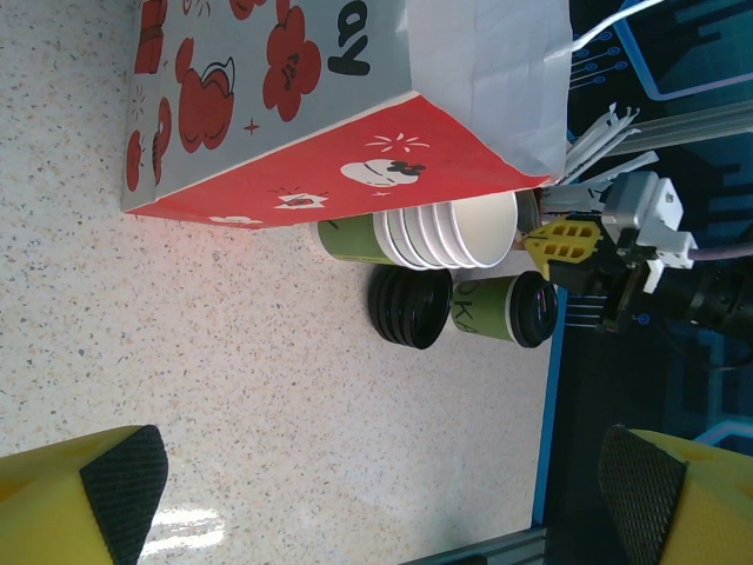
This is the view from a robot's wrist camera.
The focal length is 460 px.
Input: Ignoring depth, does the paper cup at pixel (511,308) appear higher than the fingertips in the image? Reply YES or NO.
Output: YES.
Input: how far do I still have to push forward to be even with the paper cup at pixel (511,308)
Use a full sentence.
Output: To be level with the paper cup at pixel (511,308), the gripper must still advance 14.6 inches.
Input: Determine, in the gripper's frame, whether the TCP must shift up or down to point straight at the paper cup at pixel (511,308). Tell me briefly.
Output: You'd move down.
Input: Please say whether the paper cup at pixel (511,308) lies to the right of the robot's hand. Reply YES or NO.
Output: YES
